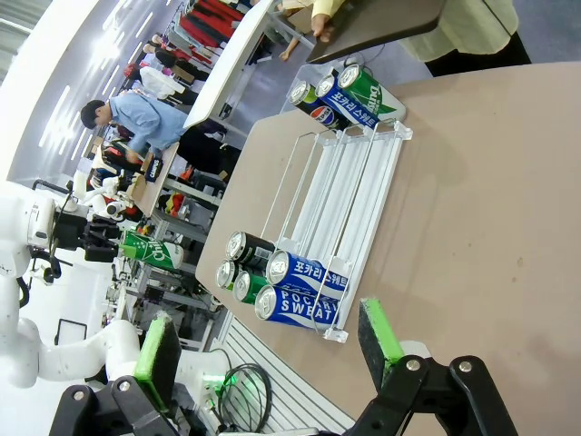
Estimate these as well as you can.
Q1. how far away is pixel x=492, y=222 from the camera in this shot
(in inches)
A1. Roughly 14.9 inches.

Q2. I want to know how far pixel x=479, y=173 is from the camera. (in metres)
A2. I'd estimate 0.412 metres.

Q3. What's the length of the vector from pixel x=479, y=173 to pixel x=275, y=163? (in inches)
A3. Just about 23.0 inches.

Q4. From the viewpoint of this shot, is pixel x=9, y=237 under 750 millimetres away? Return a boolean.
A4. true

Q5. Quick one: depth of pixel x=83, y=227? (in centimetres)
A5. It's roughly 53.4 centimetres from the lens.

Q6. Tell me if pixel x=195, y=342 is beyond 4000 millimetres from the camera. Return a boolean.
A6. false

